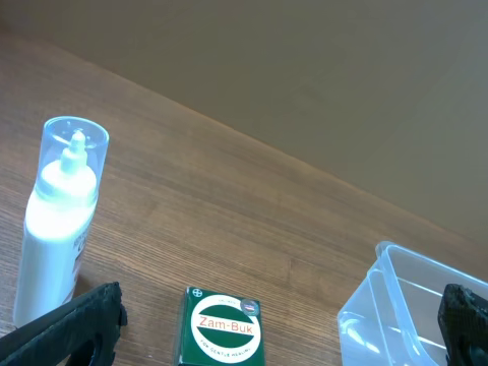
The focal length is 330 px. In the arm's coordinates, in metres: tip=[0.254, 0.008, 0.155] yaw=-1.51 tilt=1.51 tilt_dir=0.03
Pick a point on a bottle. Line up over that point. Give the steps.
Bottle: pixel (62, 202)
Spot straight below the gripper: below the picture
Offset right in the picture: about -0.091 m
Offset up in the picture: about 0.067 m
Picture right, in the arm's axes = (cos(yaw), sin(yaw)) = (cos(-1.51), sin(-1.51)) = (0.061, -0.998)
Picture up, in the arm's axes = (-sin(yaw), cos(yaw)) = (0.998, 0.061)
Move = offset right * picture right + offset up * picture up = -0.091 * (0.061, -0.998) + 0.067 * (0.998, 0.061) = (0.061, 0.095) m
Goal = tip + move = (0.254, 0.008) + (0.061, 0.095) = (0.315, 0.103) m
Length of the move = sqrt(0.061^2 + 0.095^2) = 0.113 m
Lined up to begin with (within 0.02 m)? 0.113 >= 0.02, so no
